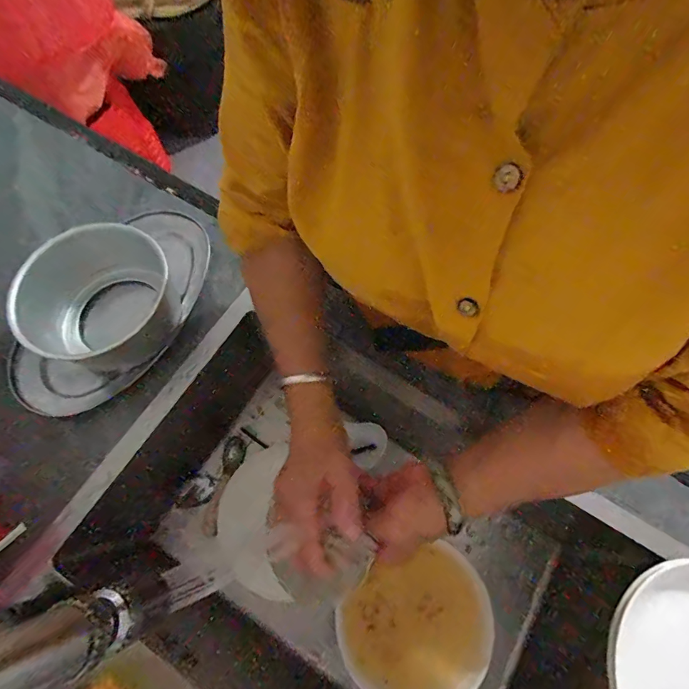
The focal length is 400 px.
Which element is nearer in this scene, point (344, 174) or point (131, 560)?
point (344, 174)

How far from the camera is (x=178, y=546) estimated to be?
0.552 meters

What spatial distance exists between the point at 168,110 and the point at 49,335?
1.158m

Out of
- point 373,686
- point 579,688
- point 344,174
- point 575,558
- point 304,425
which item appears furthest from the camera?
point 575,558

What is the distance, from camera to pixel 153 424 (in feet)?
1.442

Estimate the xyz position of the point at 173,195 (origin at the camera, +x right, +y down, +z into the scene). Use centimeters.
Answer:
(-23.9, -20.8, 55.8)

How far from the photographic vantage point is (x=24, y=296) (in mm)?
432

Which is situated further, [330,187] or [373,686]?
[373,686]

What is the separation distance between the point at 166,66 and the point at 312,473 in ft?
4.655

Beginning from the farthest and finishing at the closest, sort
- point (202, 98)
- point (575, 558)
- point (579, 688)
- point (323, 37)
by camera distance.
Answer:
point (202, 98) → point (575, 558) → point (579, 688) → point (323, 37)

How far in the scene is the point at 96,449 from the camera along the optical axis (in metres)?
0.446

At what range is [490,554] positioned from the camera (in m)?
0.605

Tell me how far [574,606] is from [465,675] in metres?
0.162

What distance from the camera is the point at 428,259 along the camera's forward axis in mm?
259

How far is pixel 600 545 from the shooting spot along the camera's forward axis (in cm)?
52.6

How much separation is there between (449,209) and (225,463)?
516mm

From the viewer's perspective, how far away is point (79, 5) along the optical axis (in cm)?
99.9

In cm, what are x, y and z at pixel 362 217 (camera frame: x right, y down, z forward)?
(1.3, -8.6, 27.1)

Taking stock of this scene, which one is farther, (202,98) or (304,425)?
(202,98)

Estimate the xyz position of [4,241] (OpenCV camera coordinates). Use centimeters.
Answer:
(-51.5, -15.6, 60.5)

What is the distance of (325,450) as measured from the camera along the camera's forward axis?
36.9cm

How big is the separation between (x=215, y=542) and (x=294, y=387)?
0.348 m

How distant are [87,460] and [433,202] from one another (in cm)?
44.8
